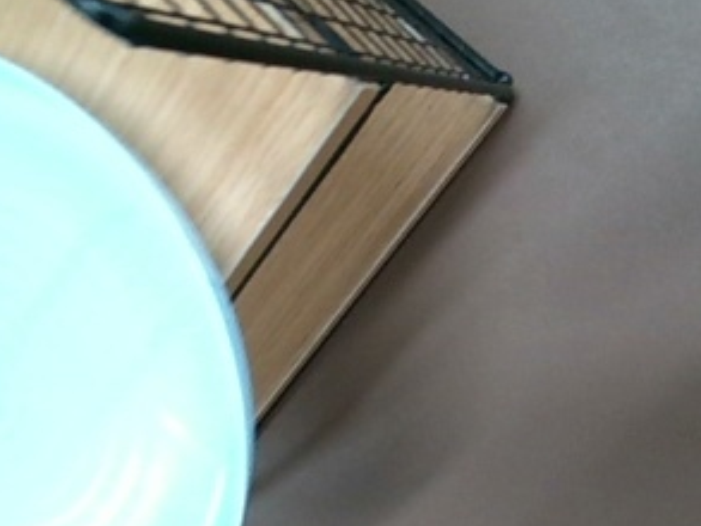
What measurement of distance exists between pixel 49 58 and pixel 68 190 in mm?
33

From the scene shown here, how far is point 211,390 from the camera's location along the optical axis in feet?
0.769

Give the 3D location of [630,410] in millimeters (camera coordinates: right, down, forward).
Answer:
(112, 59, 359)

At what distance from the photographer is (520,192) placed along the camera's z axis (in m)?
0.363

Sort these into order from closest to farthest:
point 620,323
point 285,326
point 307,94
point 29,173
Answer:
point 307,94 < point 29,173 < point 620,323 < point 285,326

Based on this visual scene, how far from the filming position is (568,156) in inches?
13.96

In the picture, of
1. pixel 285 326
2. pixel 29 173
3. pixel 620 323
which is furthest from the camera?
pixel 285 326

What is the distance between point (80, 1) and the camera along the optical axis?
13.1 centimetres

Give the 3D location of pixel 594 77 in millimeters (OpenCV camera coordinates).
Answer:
(92, -69, 346)

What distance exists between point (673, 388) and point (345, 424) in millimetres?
142

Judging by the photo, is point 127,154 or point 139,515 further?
point 139,515

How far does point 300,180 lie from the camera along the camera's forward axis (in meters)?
0.225

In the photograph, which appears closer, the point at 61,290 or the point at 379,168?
the point at 61,290

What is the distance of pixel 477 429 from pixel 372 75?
0.689ft

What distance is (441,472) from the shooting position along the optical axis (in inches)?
15.52

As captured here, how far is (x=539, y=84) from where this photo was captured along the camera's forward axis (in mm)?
355

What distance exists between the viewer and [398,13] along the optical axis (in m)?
0.347

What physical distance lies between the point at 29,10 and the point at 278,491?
9.98 inches

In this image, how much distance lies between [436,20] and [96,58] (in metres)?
0.166

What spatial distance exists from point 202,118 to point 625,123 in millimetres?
181

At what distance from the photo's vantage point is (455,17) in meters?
0.363

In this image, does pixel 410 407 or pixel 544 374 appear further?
pixel 410 407

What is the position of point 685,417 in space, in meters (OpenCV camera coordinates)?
(0.132, 0.061, 0.351)
